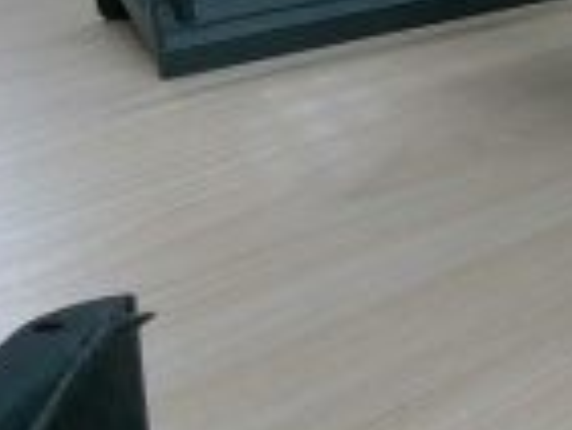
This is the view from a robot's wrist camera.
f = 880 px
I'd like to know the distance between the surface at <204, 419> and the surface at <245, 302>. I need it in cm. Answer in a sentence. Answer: The surface at <245, 302> lies at a distance from the surface at <204, 419> of about 4.9 centimeters.
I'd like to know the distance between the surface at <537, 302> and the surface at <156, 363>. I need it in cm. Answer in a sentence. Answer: The surface at <156, 363> lies at a distance from the surface at <537, 302> of about 10.6 centimeters.
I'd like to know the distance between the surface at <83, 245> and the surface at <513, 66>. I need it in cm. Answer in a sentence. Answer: The surface at <513, 66> lies at a distance from the surface at <83, 245> of about 22.1 centimeters.
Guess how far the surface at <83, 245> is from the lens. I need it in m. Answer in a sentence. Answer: The surface at <83, 245> appears at a camera distance of 0.284 meters.
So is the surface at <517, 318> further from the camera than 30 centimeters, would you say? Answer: no
